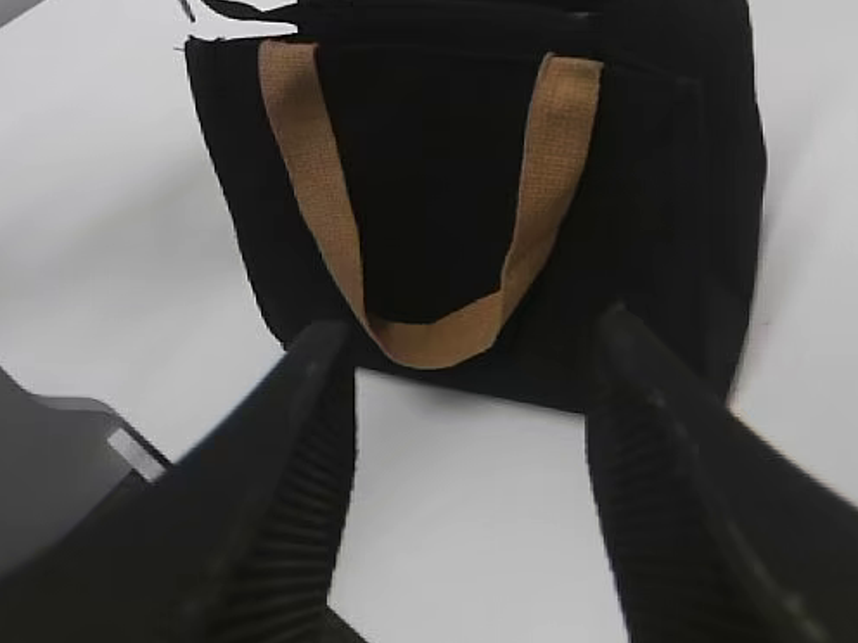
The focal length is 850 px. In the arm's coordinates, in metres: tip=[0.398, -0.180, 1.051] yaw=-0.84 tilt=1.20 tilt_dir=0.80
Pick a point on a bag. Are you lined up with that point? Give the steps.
Bag: pixel (651, 173)
Where the gripper would land if lowered vertically: below the image
Offset right in the image ≈ 0.052 m
Offset up in the image ≈ 0.183 m
Image right, in the arm's axes = (cos(yaw), sin(yaw)) = (cos(-0.84), sin(-0.84)) = (0.667, -0.745)
Image up, in the arm's axes = (-sin(yaw), cos(yaw)) = (0.745, 0.667)
Move = offset right · image right + offset up · image up = 0.052 · (0.667, -0.745) + 0.183 · (0.745, 0.667) = (0.171, 0.083) m
New position = tip + move = (0.398, -0.180) + (0.171, 0.083) = (0.569, -0.097) m
Length of the move = √(0.171² + 0.083²) = 0.190 m
Lined up (within 0.02 m)? 0.190 ≥ 0.02, so no
